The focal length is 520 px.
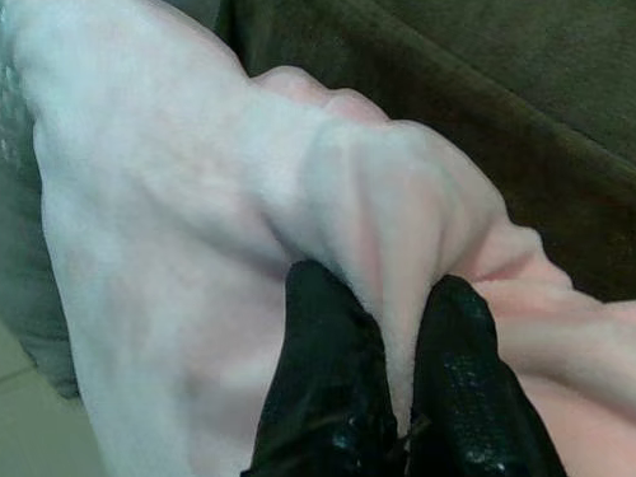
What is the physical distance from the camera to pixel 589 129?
16.7 centimetres

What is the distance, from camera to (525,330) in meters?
0.092

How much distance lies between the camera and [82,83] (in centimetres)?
18.4

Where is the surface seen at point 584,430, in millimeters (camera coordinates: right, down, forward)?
(48, 35, 91)

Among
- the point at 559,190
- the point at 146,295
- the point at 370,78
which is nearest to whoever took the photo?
the point at 146,295

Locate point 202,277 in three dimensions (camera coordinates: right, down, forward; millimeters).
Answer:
(-28, 10, 130)

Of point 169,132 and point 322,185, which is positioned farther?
point 169,132

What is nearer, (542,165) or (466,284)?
(466,284)

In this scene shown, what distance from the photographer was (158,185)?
14.5 cm

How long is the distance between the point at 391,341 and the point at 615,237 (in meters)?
0.140

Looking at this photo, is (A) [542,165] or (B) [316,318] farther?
(A) [542,165]

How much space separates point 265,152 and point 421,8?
0.120 metres

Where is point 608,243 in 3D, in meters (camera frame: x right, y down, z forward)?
(0.103, 0.002, 0.179)

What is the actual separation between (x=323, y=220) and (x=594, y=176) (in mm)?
124

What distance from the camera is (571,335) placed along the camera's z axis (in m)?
0.091

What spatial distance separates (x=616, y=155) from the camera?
163 millimetres

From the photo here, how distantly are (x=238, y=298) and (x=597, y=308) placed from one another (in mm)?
76

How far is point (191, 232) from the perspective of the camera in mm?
131

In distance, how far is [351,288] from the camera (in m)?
0.078

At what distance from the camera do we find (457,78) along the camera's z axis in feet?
0.632

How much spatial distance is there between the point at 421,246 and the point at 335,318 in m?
0.018

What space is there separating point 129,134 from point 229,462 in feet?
0.331

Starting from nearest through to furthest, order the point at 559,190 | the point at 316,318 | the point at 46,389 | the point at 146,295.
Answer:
the point at 316,318, the point at 146,295, the point at 559,190, the point at 46,389
